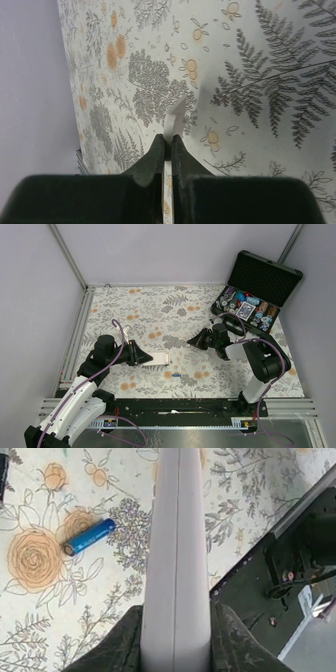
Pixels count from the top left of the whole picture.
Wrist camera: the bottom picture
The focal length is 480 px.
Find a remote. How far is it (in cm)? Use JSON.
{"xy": [178, 549], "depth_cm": 13.2}
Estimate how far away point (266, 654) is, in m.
0.098
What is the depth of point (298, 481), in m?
0.591
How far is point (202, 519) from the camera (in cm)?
14.8
